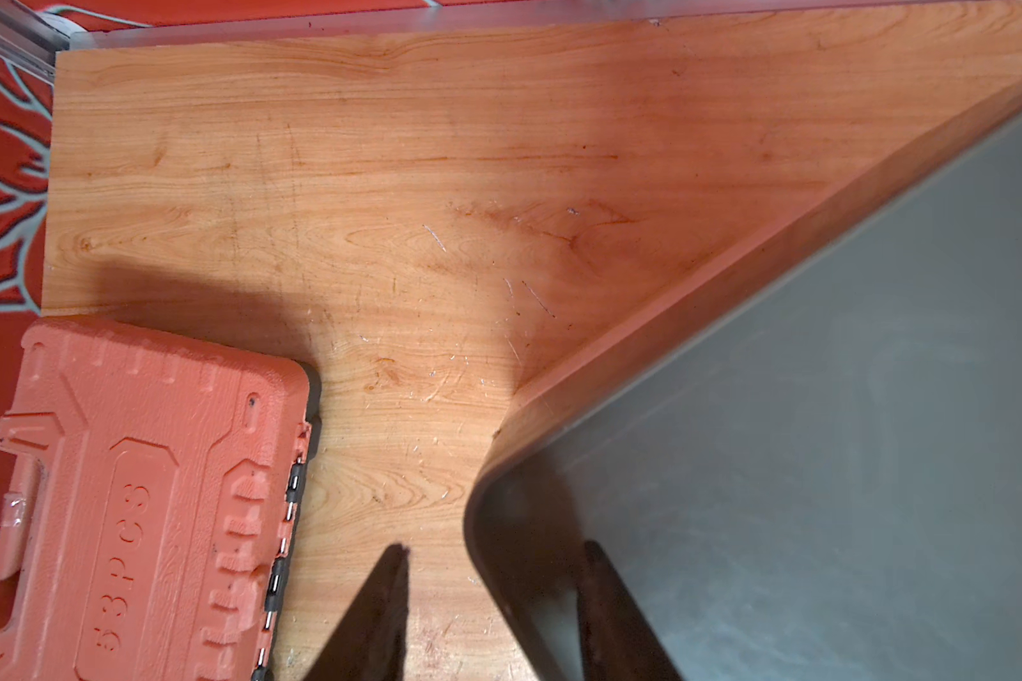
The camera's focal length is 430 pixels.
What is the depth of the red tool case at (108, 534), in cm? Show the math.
Actual size ~ 19.8 cm
Edges: (2, 515), (286, 566)
Apparent size = sqrt((286 - 2)**2 + (566 - 515)**2) = 289 px
Depth = focal length * actual size / apparent size = 430 * 19.8 / 289 = 29.5 cm
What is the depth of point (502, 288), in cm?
30.9
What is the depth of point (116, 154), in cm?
34.4
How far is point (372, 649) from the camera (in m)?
0.069
